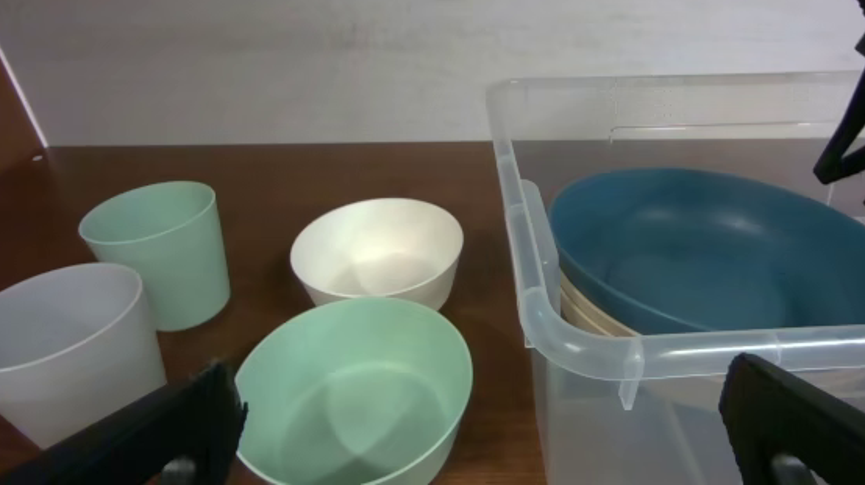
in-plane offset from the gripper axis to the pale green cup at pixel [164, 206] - left by 22.7cm, down by 8.4cm
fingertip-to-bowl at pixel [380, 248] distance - 32.0cm
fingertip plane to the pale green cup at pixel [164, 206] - 24.6cm
